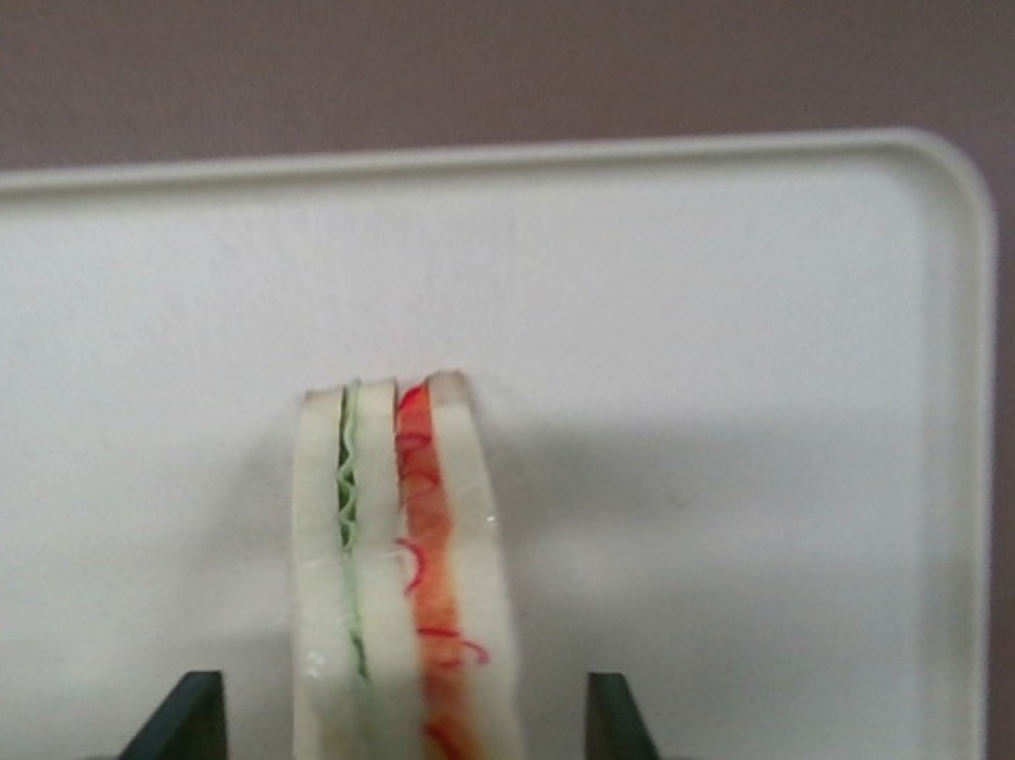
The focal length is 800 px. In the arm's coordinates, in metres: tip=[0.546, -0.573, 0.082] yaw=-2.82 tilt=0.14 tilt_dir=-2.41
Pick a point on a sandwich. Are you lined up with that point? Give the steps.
Sandwich: at (405, 621)
Spot straight below the gripper: (410, 699)
Offset right in the image ~ 0.000 m
Offset up in the image ~ 0.016 m
Image right, in the arm's axes = (cos(yaw), sin(yaw)) = (cos(-2.82), sin(-2.82)) = (-0.949, -0.316)
Image up, in the arm's axes = (-sin(yaw), cos(yaw)) = (0.316, -0.949)
Move = offset right * image right + offset up * image up = 0.000 * (-0.949, -0.316) + 0.016 * (0.316, -0.949) = (0.005, -0.015) m
Goal = tip + move = (0.546, -0.573) + (0.005, -0.015) = (0.551, -0.588) m
Distance to move = sqrt(0.005**2 + (-0.015)**2) = 0.016 m
Lined up (within 0.02 m)? 0.016 < 0.02, so yes
